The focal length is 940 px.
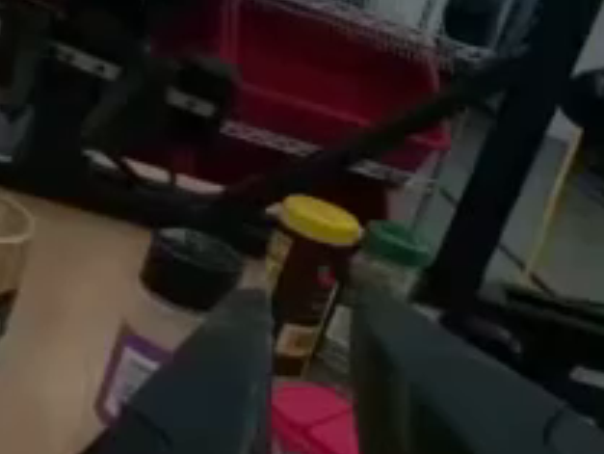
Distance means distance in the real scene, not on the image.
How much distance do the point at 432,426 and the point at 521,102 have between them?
714 millimetres

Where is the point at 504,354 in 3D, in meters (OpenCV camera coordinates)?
(0.163, 0.103, 0.786)

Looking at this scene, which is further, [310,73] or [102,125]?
[310,73]

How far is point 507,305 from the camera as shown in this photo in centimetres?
84.4

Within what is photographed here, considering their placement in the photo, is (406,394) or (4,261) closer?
(406,394)

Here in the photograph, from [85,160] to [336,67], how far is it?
1.54 m

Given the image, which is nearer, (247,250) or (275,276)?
(275,276)

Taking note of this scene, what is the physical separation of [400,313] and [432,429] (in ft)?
0.07

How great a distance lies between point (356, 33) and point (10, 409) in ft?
6.09

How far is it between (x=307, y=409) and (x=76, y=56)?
0.29m

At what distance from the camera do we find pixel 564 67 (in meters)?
0.75

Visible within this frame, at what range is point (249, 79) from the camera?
2.18 m

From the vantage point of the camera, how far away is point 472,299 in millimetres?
825

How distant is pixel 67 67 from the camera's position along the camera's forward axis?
0.58m

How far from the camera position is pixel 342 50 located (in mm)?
2218

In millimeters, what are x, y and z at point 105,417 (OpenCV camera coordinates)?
(-91, 87, 430)

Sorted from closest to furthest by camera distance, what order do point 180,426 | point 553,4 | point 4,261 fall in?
point 180,426, point 4,261, point 553,4

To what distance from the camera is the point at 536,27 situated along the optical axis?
0.75 meters

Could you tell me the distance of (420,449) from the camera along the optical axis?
0.265ft

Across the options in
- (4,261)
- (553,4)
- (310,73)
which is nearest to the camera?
(4,261)

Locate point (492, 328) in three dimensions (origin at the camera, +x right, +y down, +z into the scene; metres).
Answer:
(0.161, 0.085, 0.823)

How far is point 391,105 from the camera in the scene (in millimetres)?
2249

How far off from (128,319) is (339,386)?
212mm
